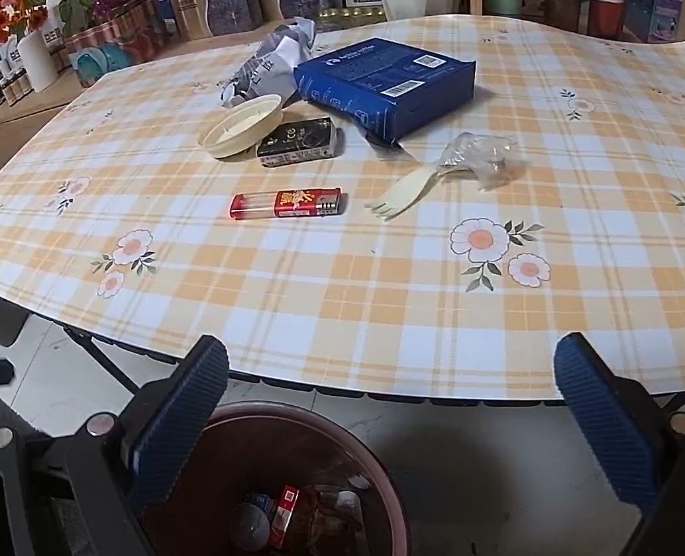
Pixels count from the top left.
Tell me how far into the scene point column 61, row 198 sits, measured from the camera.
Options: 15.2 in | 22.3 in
15.2 in
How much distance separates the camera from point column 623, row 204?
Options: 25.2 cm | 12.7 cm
25.2 cm
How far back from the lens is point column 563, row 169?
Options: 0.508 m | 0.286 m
0.286 m
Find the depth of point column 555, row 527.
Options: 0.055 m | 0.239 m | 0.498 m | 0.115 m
0.498 m
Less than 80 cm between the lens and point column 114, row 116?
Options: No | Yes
Yes
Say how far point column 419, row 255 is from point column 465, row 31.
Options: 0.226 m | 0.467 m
0.467 m
